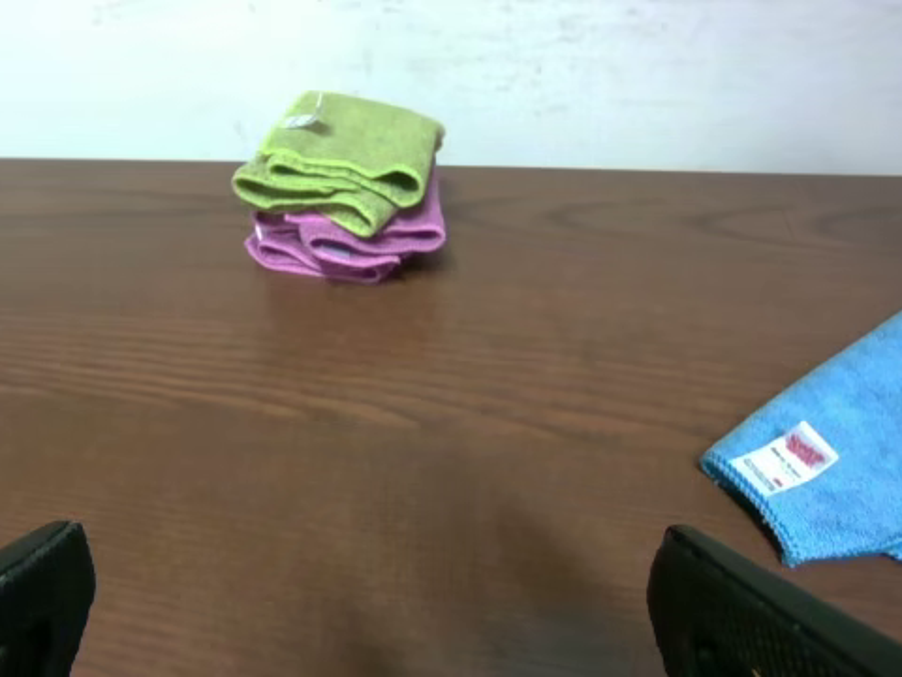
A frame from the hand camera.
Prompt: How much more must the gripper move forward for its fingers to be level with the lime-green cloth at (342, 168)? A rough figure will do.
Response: roughly 33 cm

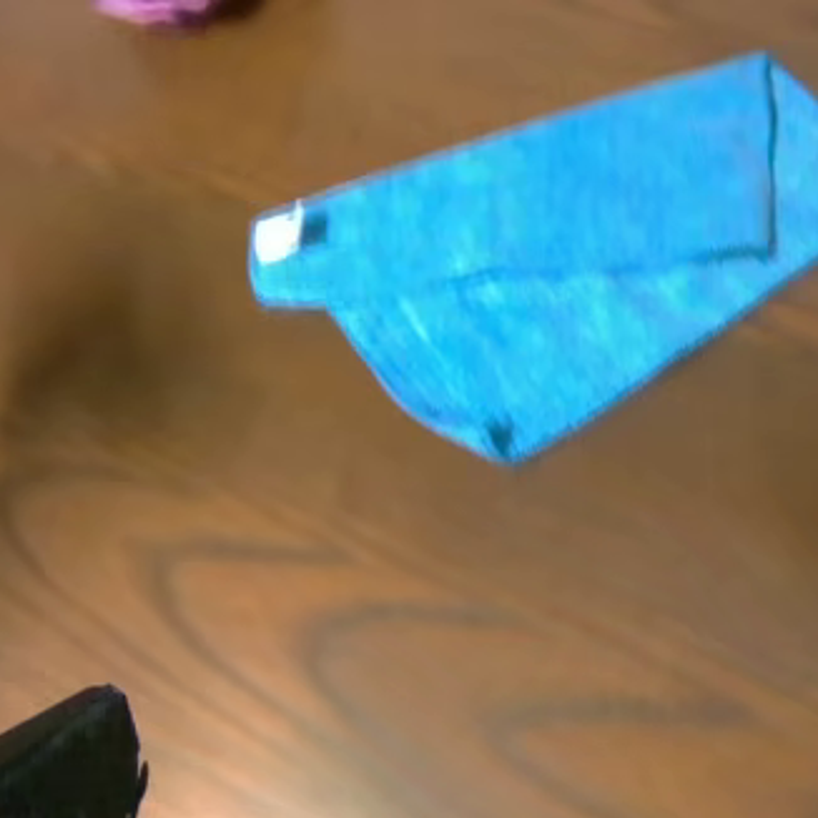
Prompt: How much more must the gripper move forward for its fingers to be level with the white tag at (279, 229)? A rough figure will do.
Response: roughly 41 cm

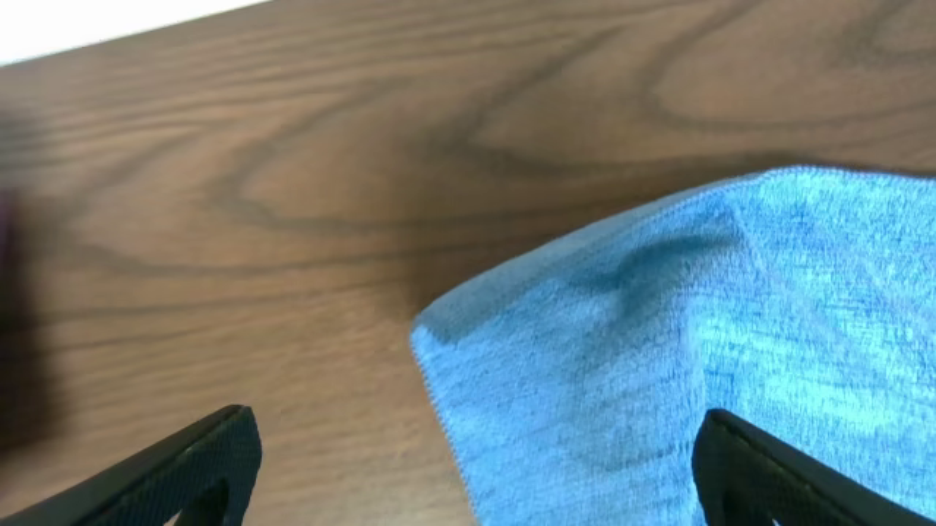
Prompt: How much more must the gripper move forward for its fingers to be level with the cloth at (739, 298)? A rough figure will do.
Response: roughly 10 cm

